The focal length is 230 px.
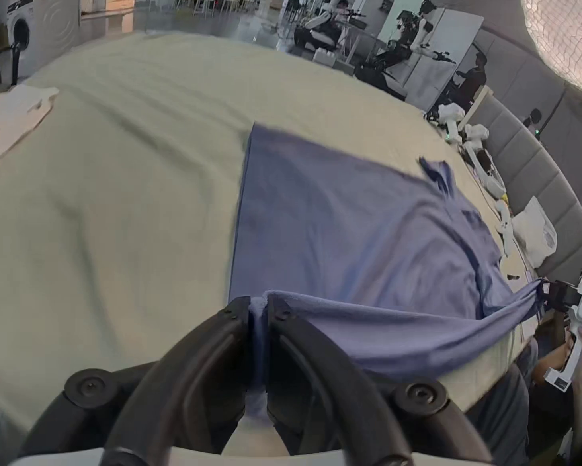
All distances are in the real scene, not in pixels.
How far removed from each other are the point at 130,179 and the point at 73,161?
0.337ft

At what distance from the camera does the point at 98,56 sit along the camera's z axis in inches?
13.47

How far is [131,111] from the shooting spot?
27.1cm

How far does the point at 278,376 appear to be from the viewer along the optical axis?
8.4cm

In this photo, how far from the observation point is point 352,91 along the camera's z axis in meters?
0.695

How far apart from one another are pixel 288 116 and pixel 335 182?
0.183 m

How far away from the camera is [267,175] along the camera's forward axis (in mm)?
295

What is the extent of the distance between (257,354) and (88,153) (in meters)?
0.322

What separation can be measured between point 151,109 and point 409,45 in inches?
112.76

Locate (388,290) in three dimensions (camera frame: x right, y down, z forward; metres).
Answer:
(0.123, 0.075, 0.266)

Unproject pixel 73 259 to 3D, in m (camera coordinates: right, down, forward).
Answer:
(-0.210, 0.035, 0.151)

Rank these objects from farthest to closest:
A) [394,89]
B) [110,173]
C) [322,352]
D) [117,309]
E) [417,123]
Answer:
[394,89] > [417,123] > [110,173] > [117,309] > [322,352]

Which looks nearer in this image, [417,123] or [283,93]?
[283,93]

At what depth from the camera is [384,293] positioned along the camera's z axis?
262 millimetres

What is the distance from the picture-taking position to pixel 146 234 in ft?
0.650

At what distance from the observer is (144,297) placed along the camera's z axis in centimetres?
17.0

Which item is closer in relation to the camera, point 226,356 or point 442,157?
point 226,356

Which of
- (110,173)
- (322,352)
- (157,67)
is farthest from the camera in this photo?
(157,67)

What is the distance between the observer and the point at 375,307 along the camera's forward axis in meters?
0.246

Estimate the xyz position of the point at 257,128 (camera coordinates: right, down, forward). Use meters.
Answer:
(-0.053, -0.174, 0.347)

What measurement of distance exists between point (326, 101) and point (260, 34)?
3.971 metres

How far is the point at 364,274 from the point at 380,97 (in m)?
0.862

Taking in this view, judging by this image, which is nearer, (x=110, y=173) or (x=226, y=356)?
(x=226, y=356)
